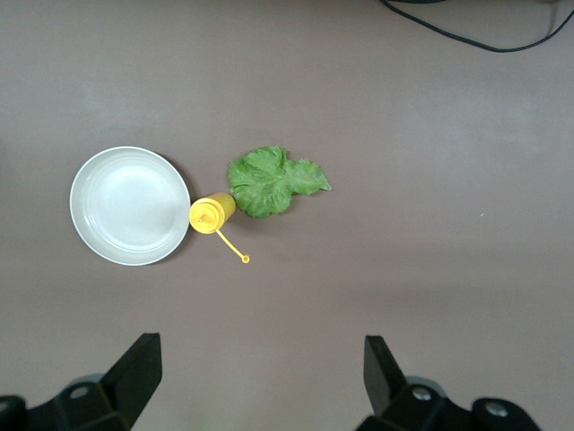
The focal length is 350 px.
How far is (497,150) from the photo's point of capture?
0.60 m

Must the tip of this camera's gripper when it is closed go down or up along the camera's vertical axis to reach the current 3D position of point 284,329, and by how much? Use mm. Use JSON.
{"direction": "down", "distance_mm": 146}

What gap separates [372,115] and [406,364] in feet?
1.51

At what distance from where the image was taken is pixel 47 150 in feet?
1.90

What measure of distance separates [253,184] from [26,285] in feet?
1.46

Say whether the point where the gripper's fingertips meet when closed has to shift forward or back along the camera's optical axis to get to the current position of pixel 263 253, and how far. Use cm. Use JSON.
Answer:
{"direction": "forward", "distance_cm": 45.0}

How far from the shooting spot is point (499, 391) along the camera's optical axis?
0.67m

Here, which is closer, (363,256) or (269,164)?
(269,164)

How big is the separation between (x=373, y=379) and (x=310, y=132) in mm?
497

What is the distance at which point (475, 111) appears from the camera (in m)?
0.58

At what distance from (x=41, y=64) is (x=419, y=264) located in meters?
0.72

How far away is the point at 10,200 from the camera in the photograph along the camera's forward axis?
0.59m

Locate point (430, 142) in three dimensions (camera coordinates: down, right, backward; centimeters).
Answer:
(-12.7, 24.1, -59.1)

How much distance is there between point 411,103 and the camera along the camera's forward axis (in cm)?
58.0

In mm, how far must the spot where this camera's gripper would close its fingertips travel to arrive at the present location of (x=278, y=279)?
461

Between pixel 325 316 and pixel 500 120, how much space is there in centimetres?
45.7

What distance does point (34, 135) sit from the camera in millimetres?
573

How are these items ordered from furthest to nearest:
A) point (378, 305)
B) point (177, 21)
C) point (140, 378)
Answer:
1. point (378, 305)
2. point (177, 21)
3. point (140, 378)

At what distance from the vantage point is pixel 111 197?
1.927ft

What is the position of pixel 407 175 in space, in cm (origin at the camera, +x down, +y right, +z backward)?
(-7.1, 20.5, -59.9)

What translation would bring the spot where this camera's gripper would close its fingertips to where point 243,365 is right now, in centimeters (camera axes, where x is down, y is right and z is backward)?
(21.8, -7.5, -48.2)

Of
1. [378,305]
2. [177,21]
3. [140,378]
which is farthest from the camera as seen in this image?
[378,305]

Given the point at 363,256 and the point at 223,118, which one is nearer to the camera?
the point at 223,118

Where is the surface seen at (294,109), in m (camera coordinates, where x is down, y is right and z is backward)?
(-0.178, 0.009, -0.578)

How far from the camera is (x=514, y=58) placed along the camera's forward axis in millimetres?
573

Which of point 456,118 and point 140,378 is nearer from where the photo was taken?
point 140,378

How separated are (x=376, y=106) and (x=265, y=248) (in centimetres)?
30.7
